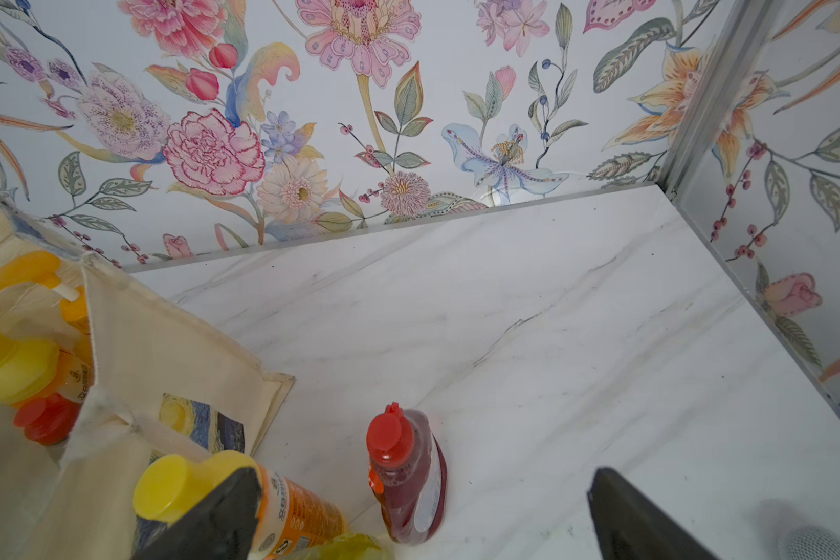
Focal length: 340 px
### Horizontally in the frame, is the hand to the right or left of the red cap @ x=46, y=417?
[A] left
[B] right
B

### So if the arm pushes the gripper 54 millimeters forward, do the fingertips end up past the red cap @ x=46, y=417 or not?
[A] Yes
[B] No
B

